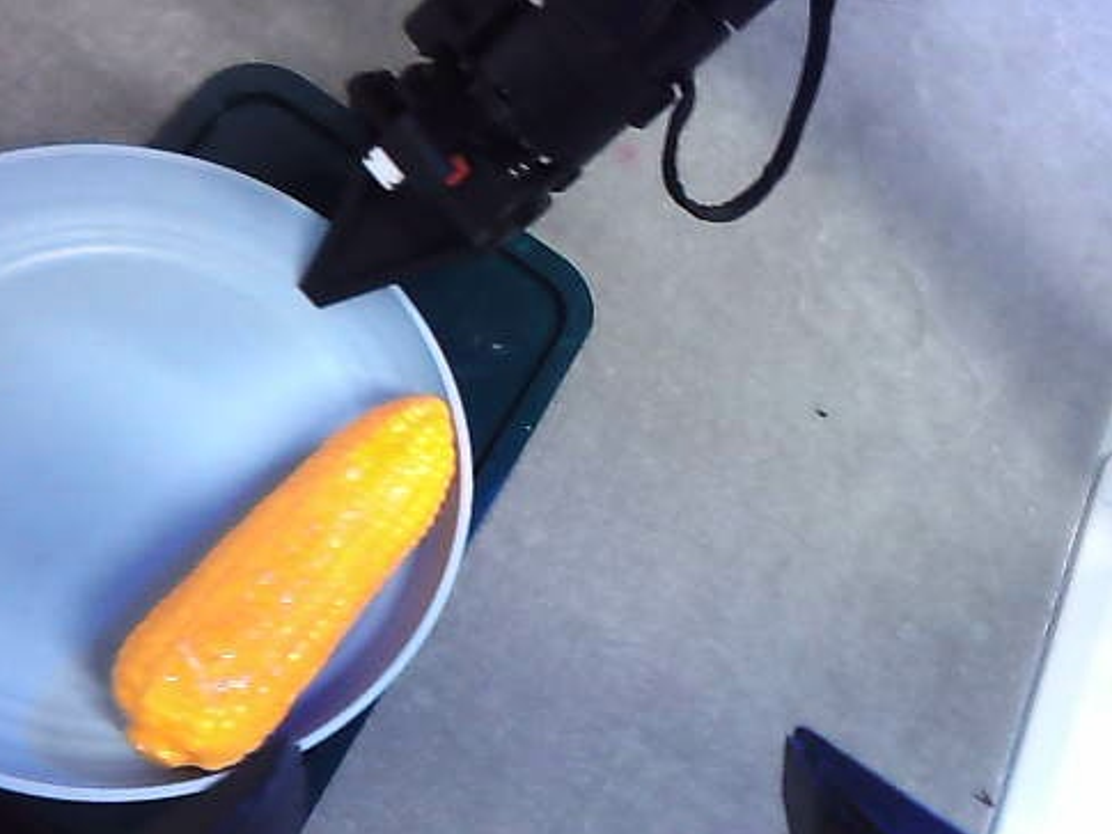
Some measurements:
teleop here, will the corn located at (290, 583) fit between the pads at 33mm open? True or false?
false
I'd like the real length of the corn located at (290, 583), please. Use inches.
5.2in
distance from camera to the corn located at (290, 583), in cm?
29.9cm
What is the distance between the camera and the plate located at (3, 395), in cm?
32.5cm
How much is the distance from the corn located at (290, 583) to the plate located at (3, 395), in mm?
114mm
